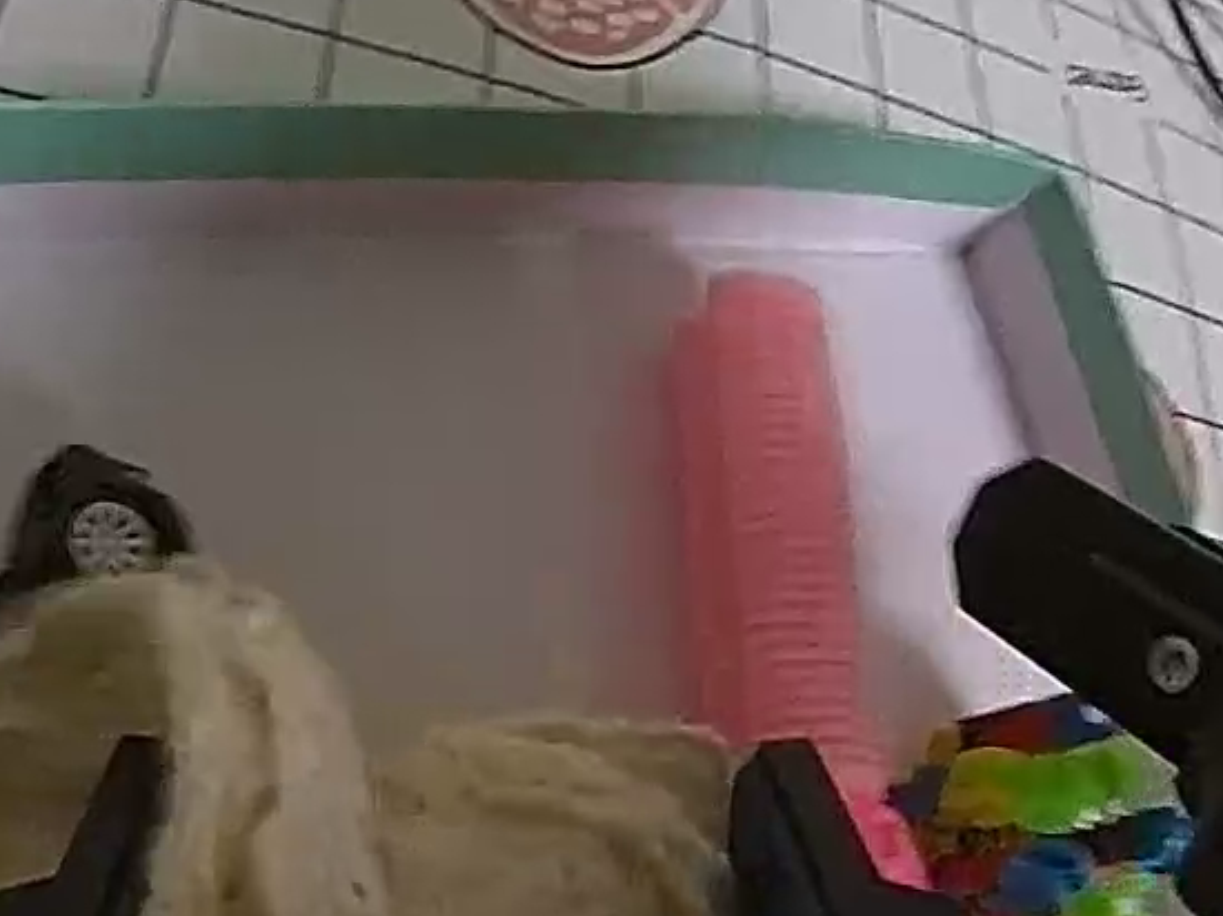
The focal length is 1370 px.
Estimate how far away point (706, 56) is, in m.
0.264
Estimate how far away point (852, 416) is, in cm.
23.6
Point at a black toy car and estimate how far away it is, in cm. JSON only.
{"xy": [85, 516], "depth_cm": 15.1}
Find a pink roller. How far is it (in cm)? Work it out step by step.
Pixel: (766, 516)
Edges: (683, 603), (854, 573)
Size in the image = √((854 − 683)² + (603 − 573)²) = 174 px
True size ≈ 2.6 cm
Depth = focal length × true size / size in the image = 1370 × 2.6 / 174 = 20.5 cm
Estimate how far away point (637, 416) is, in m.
0.220
